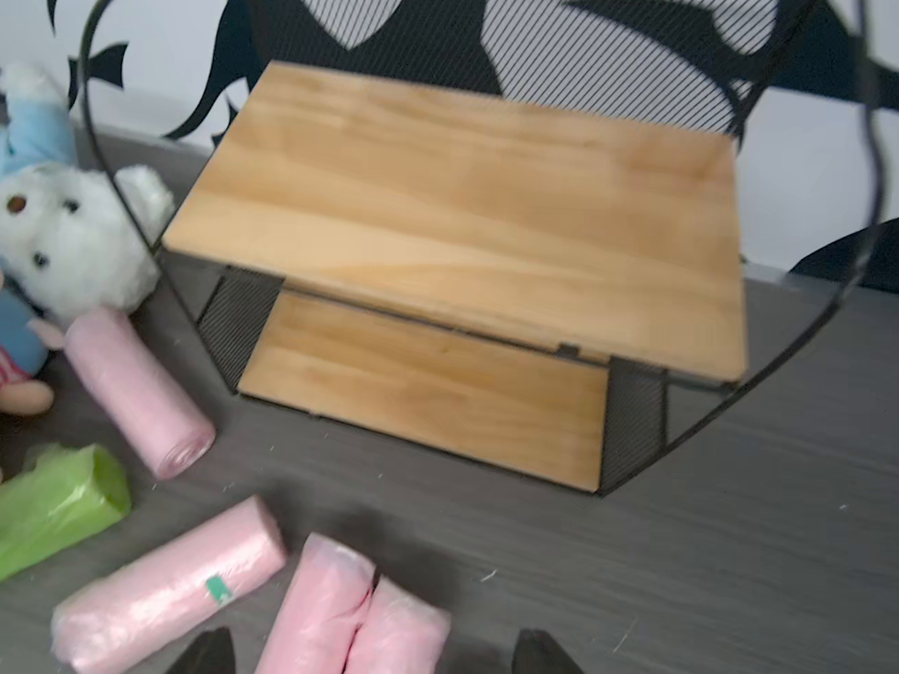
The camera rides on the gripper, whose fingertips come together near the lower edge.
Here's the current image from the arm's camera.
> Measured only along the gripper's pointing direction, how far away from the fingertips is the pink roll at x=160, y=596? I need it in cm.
Roughly 13.7 cm ahead of the tips.
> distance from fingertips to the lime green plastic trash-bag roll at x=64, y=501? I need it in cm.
29.9 cm in a straight line.
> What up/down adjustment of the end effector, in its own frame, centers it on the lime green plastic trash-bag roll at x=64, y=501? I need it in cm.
The gripper should go 11.1 cm down.
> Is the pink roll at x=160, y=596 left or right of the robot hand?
Left, that's it.
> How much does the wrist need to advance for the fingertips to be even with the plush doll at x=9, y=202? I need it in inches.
11.5 in.
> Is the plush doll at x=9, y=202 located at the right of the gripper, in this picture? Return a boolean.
False
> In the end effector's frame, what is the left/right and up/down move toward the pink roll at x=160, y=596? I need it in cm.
The gripper should go 13.7 cm left and 14.4 cm down.
